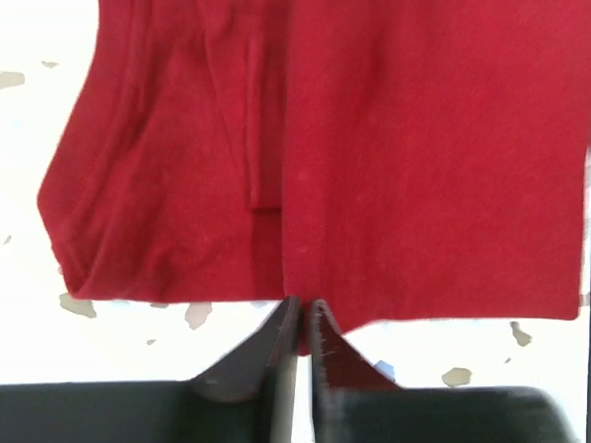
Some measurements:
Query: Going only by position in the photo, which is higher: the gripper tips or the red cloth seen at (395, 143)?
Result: the red cloth seen at (395, 143)
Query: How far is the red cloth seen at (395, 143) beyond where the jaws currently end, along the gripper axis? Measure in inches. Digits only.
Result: 3.3
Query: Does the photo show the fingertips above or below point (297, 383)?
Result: above
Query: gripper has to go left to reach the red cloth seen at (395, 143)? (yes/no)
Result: no
